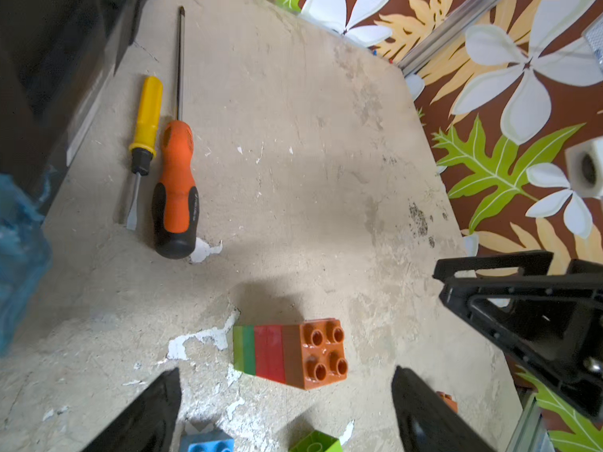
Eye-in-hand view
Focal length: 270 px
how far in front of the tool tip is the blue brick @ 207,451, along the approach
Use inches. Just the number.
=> 1.3
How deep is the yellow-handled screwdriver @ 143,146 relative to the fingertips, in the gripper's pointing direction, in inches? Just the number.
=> 5.8
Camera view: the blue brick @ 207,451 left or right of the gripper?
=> left
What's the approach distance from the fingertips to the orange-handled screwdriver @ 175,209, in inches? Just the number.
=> 4.5
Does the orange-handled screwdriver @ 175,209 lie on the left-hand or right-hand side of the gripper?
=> left
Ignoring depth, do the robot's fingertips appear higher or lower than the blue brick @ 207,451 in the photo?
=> higher
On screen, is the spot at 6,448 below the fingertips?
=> yes
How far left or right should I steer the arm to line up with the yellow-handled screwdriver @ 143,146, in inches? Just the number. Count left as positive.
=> 4.4
